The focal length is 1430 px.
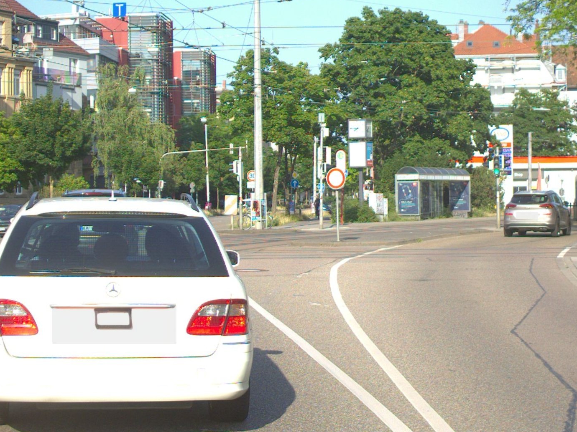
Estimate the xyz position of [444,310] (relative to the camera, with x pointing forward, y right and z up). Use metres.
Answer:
(18.64, 2.02, -1.23)

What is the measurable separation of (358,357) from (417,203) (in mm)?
65466

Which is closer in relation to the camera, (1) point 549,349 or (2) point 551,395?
(2) point 551,395

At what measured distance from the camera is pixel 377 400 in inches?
420

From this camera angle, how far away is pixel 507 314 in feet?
58.8

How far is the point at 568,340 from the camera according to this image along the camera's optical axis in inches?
595

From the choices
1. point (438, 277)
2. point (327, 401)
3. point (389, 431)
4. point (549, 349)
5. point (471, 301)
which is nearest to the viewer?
point (389, 431)

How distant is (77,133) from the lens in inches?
3086

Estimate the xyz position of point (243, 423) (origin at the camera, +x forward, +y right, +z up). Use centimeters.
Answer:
(876, -28, -126)

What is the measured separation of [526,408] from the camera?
10.4m

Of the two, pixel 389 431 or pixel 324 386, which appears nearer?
pixel 389 431

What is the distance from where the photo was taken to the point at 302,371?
1231 centimetres

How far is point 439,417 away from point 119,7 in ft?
74.0

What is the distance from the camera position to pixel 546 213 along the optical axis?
48695 millimetres

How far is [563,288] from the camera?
22.5 m

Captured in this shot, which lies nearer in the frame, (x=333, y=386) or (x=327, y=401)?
(x=327, y=401)

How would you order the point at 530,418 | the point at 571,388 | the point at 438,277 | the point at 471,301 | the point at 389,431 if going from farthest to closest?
1. the point at 438,277
2. the point at 471,301
3. the point at 571,388
4. the point at 530,418
5. the point at 389,431

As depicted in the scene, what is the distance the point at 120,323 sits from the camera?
318 inches

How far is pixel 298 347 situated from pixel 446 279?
11059 millimetres

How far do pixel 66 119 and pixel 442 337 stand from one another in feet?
213

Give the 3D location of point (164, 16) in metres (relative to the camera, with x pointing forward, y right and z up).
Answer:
(31.41, -2.71, 4.35)

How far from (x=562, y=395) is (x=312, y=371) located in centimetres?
236

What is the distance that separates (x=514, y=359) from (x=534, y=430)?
13.8ft
